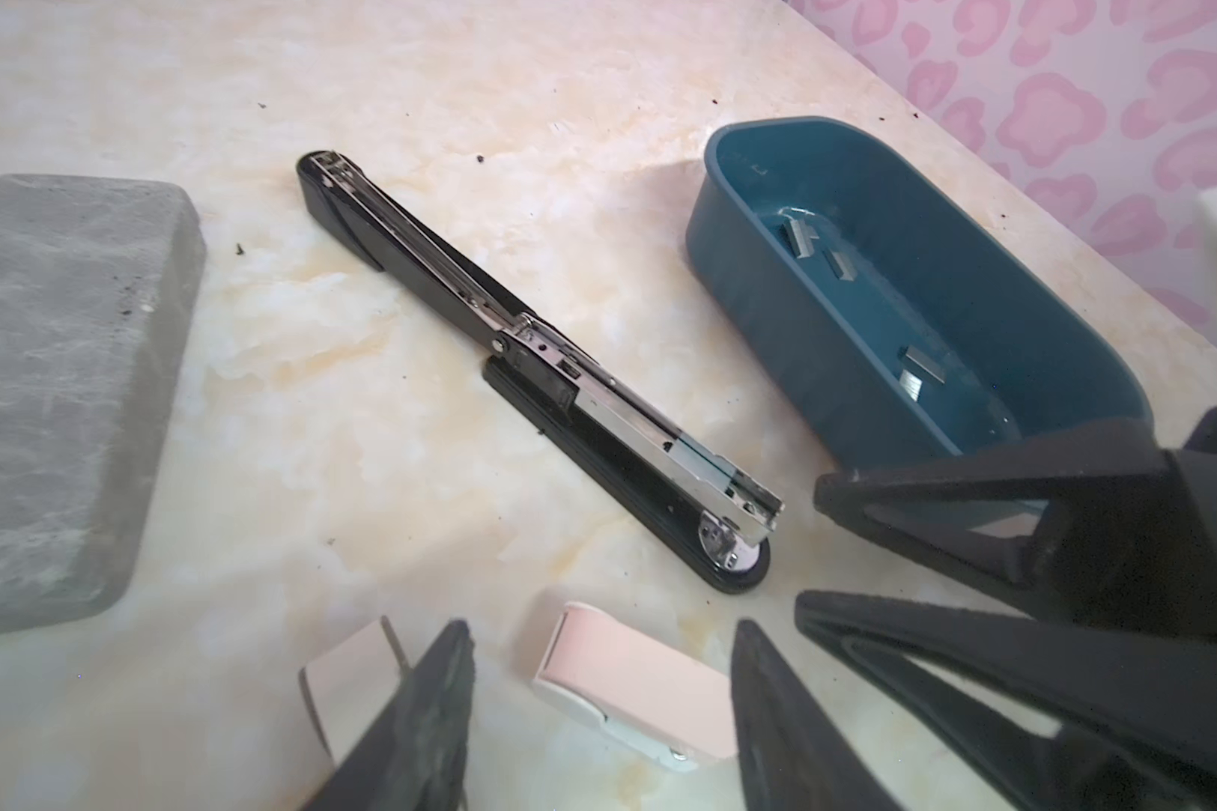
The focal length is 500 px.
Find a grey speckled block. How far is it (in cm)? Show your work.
Location: (45, 322)
Opposite edges: (51, 176), (51, 622)
Size in the image = 622 − 176 = 446 px
Actual size ≈ 16.2 cm
Distance = focal length × actual size ÷ size in the image = 500 × 16.2 ÷ 446 = 18.2 cm
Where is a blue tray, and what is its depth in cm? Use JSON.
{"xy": [909, 310], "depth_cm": 34.7}
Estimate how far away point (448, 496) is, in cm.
20.7
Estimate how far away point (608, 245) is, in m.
0.316
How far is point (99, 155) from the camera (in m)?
0.258
